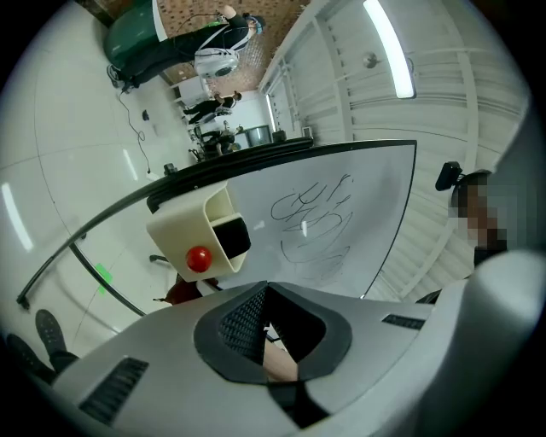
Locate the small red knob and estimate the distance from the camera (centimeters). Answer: (x=197, y=259), 13.7 cm
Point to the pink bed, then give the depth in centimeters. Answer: No pink bed in view, so I can't say.
